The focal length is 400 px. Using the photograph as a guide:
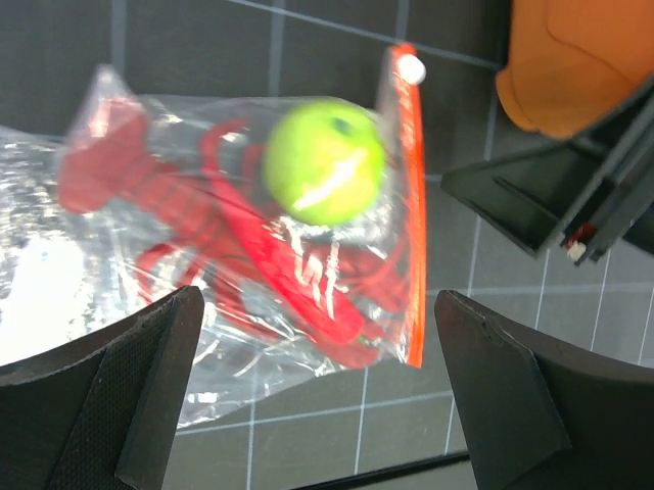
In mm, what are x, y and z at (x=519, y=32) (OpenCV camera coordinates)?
(164, -184, 339)

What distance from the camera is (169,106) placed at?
0.891 feet

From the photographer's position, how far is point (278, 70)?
0.973 feet

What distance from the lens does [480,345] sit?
0.355 feet

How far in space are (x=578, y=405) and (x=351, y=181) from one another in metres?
0.18

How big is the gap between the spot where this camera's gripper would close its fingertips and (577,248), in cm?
15.9

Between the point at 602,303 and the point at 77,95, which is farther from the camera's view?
the point at 602,303

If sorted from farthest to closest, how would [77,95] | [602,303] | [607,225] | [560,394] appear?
[602,303] > [77,95] > [607,225] > [560,394]

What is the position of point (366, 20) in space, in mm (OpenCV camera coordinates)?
(31, -180, 316)

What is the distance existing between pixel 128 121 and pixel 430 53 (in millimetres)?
249

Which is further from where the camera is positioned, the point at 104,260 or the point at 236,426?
the point at 236,426

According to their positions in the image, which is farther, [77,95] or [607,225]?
[77,95]

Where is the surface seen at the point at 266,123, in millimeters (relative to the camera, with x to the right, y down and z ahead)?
(-45, -91, 293)

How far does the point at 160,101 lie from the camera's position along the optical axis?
269 mm

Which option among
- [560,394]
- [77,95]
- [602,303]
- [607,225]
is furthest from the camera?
[602,303]

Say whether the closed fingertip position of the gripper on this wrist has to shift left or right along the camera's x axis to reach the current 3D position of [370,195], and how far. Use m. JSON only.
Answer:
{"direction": "right", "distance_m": 0.030}

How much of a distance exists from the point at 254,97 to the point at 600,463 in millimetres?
287

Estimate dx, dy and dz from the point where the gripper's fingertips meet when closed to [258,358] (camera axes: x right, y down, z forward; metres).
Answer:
(-0.054, 0.073, 0.177)

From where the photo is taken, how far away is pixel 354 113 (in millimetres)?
244

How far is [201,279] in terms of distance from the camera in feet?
0.95

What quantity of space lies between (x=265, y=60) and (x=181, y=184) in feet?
0.36

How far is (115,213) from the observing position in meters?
0.27

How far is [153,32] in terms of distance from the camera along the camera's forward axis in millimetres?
262

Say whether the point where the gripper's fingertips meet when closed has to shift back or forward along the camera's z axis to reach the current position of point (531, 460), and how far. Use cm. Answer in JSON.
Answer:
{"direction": "back", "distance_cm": 6.7}

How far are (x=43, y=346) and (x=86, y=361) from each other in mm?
234

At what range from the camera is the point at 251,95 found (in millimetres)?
292

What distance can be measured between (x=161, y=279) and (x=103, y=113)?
0.12m
